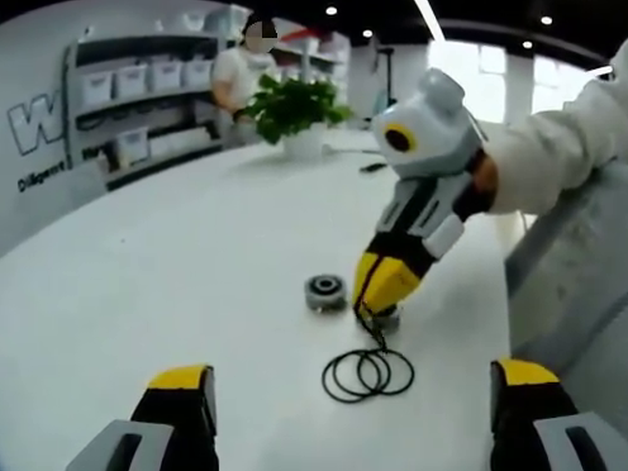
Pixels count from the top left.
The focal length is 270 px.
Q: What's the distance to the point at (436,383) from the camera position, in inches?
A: 6.5 in
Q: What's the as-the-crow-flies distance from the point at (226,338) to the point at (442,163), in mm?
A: 235 mm
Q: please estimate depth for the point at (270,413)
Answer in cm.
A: 15.7 cm
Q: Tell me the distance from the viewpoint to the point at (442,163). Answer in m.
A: 0.186 m
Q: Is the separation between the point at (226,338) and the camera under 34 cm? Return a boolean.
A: true
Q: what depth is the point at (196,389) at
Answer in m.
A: 0.080 m
